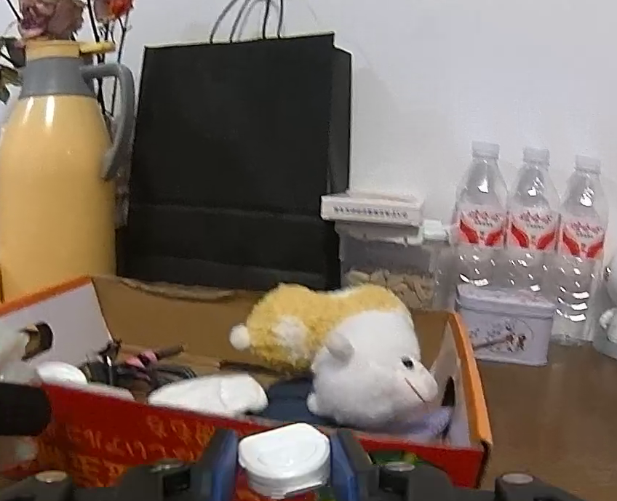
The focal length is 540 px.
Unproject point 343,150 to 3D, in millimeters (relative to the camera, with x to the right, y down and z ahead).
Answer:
(40, -117, 623)

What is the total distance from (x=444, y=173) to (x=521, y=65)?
17.1cm

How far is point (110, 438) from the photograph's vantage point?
22.8 centimetres

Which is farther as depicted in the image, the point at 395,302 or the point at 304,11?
the point at 304,11

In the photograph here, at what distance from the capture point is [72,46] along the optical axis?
1.672 ft

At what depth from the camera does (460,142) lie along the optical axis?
638 mm

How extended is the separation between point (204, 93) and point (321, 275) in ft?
0.826

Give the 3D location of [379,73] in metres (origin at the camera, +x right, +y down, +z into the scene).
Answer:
(0.090, -0.224, 0.652)

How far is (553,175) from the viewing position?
0.610m

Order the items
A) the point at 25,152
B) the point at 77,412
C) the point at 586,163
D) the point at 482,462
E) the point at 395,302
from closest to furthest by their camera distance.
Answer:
the point at 482,462 → the point at 77,412 → the point at 395,302 → the point at 25,152 → the point at 586,163

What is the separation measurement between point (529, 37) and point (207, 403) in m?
0.574

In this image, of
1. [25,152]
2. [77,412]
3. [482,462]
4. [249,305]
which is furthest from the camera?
[25,152]

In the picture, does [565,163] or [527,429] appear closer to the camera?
[527,429]

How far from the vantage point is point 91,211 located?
0.533 metres

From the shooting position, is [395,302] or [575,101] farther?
[575,101]

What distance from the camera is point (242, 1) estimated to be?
2.239ft

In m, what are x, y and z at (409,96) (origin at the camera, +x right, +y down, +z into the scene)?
(0.126, -0.193, 0.646)

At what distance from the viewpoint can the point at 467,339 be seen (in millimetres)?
340

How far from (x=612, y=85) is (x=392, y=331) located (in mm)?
512

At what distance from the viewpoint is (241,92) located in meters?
0.592

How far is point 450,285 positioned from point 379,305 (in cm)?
28.3

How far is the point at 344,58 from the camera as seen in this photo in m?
0.608

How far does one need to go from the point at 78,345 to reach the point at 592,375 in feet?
1.635
